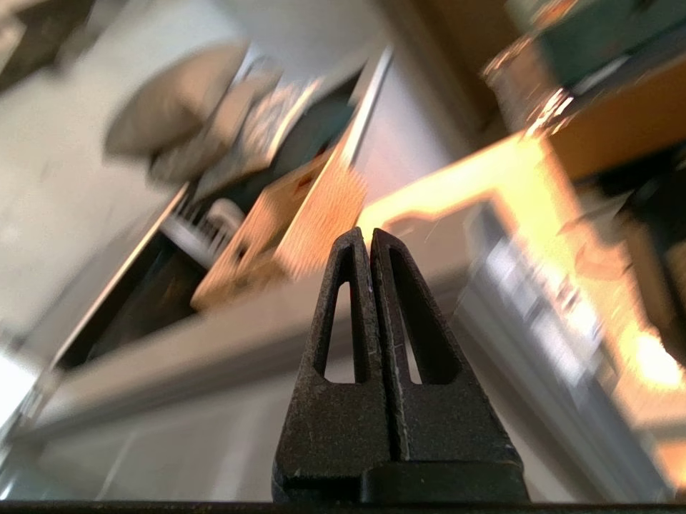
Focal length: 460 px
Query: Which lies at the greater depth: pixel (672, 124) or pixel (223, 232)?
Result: pixel (223, 232)
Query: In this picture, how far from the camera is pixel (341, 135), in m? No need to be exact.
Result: 1.37 metres
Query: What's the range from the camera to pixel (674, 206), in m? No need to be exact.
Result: 0.60 metres
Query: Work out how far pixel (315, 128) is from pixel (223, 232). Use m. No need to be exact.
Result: 0.51 metres
